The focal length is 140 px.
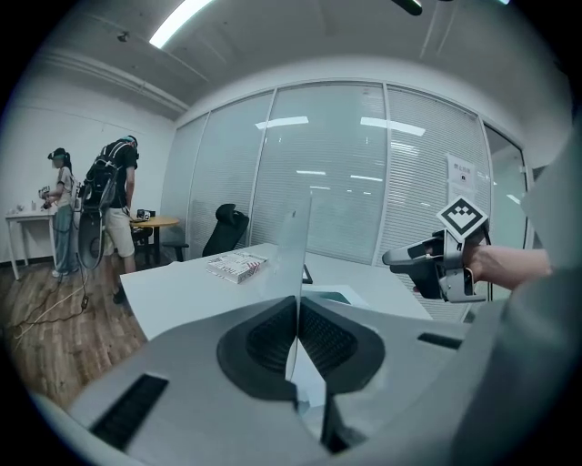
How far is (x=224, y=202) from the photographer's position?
1.33m

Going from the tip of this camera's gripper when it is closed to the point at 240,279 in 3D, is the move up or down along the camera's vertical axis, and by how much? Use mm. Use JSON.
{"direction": "down", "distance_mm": 126}

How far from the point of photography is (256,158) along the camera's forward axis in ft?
3.88

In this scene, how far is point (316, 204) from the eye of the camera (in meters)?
1.03

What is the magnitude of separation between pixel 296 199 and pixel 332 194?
0.943ft

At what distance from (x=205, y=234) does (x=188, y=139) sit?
156.4 centimetres

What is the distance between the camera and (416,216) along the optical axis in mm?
794

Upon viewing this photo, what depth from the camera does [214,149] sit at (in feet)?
4.52

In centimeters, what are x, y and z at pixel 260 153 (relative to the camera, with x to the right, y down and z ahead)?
(-30.7, -71.9, 116.8)

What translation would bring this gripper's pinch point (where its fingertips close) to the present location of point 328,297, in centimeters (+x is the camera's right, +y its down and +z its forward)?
(10.1, 15.3, 28.3)

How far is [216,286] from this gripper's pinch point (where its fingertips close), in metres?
0.42

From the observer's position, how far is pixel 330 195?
994 mm

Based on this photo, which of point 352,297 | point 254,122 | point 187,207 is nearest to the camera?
point 352,297

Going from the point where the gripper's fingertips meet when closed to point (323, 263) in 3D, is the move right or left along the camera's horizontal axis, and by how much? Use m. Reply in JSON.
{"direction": "right", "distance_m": 0.177}

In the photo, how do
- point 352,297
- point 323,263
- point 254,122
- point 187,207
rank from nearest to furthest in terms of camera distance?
1. point 352,297
2. point 323,263
3. point 254,122
4. point 187,207

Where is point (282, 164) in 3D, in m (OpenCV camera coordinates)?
(-0.095, -0.567, 1.109)

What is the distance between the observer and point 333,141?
37.81 inches

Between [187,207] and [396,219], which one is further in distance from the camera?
[187,207]

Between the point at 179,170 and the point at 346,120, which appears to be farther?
the point at 179,170

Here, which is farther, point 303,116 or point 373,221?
point 303,116

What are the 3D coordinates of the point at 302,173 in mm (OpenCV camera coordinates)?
(72, -459, 1057)

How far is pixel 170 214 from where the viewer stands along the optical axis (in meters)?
1.75

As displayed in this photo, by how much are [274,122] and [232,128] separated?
0.55 meters

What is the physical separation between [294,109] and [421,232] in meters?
1.50

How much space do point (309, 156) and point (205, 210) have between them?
129.0cm

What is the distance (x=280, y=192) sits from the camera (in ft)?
3.69

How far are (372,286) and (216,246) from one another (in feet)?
3.79
